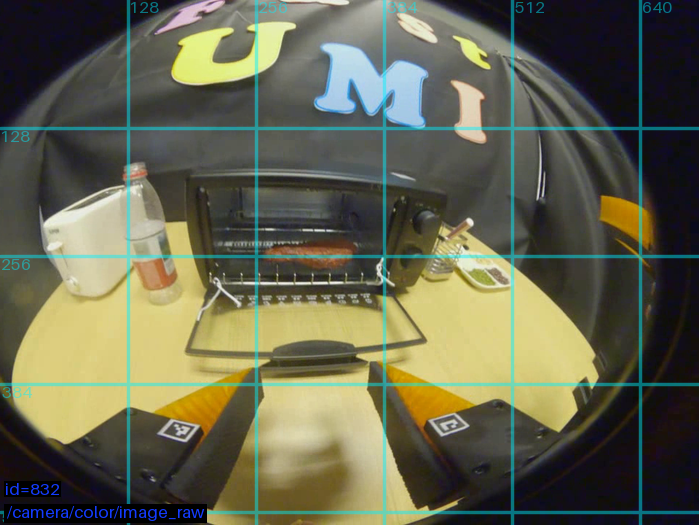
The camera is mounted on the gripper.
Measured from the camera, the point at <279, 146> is 51.6 centimeters away.
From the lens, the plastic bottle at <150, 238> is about 21.9 centimeters away.
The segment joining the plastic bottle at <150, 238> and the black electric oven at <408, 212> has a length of 35.2 centimeters.
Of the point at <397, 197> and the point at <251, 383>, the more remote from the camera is the point at <397, 197>.
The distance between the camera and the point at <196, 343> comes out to 23.0 centimeters.
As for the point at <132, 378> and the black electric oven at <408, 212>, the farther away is the black electric oven at <408, 212>.
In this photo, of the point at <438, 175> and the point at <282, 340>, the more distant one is the point at <438, 175>.
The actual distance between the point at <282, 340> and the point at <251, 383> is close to 16.4 centimeters.
